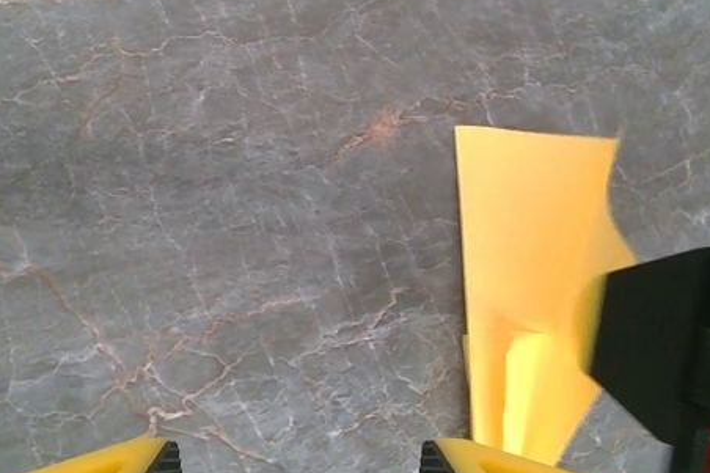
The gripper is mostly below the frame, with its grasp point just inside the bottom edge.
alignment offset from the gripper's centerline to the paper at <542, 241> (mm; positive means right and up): (114, -56)
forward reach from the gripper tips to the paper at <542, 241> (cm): 19.4
